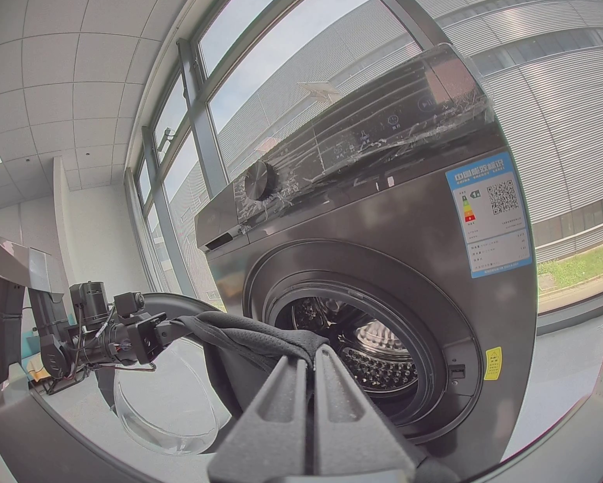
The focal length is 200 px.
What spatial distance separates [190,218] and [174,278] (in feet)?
3.74

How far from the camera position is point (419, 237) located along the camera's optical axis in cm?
19.1

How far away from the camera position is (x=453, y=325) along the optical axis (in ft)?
0.62

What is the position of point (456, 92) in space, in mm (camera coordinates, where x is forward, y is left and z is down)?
(128, -140, -135)

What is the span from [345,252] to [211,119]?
173.0 cm

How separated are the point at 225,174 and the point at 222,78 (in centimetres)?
76.0

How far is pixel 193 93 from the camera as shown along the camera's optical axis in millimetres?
1332

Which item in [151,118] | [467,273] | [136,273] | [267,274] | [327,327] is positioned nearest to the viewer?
[467,273]

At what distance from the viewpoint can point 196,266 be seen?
207.8 cm

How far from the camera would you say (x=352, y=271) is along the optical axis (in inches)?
10.19

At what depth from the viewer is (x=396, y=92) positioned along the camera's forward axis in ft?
0.54

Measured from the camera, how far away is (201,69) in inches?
51.41

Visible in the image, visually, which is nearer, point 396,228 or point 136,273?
point 396,228

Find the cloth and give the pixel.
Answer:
[258,335]

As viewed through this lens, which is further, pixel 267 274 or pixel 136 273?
pixel 136 273

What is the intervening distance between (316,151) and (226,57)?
1.56 meters

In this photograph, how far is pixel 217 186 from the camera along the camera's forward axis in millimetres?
1355

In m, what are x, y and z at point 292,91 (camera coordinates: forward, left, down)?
(0.967, 0.051, -0.836)
